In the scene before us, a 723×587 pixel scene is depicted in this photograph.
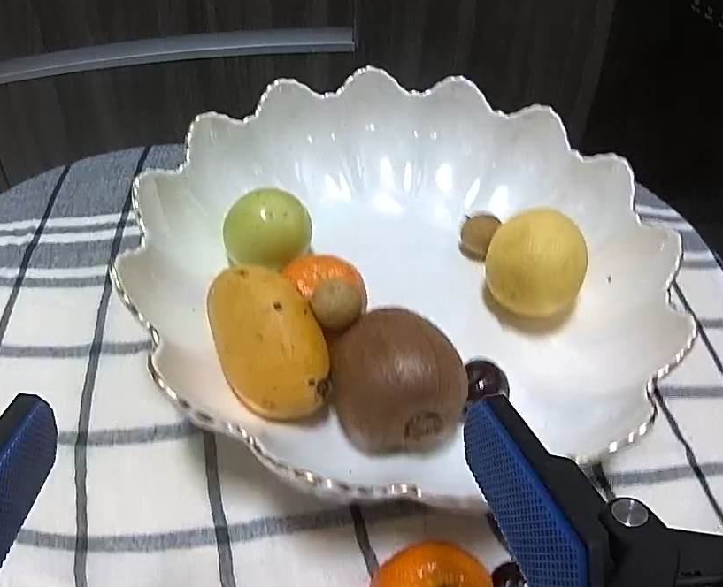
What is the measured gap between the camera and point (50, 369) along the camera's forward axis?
25.4 cm

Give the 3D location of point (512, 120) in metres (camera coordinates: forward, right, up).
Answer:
(0.339, 0.104, 0.111)

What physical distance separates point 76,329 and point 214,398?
0.116 meters

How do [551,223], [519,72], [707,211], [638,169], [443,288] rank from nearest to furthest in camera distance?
[551,223] < [443,288] < [707,211] < [638,169] < [519,72]

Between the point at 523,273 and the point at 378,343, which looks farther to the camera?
the point at 523,273

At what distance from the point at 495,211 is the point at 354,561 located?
0.228 metres

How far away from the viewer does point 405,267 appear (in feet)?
1.057

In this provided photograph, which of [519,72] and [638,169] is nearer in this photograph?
[638,169]

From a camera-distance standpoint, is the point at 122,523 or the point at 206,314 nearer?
the point at 122,523

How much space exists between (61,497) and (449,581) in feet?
0.559

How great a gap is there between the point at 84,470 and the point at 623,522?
228 millimetres

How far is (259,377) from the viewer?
8.56 inches

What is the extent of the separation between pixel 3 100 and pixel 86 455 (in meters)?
0.711

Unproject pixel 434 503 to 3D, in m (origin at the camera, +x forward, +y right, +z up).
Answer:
(0.171, 0.026, -0.069)

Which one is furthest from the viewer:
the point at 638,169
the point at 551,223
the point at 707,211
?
the point at 638,169

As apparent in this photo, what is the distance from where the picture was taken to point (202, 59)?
2.278 feet

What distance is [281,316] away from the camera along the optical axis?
220 mm

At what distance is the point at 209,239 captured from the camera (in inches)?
11.40

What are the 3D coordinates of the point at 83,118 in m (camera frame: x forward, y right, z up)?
(0.723, -0.419, 0.267)

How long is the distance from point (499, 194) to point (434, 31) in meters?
0.497

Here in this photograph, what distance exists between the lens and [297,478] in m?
0.162

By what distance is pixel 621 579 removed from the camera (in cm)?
6.2

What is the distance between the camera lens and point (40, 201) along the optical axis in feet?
1.126
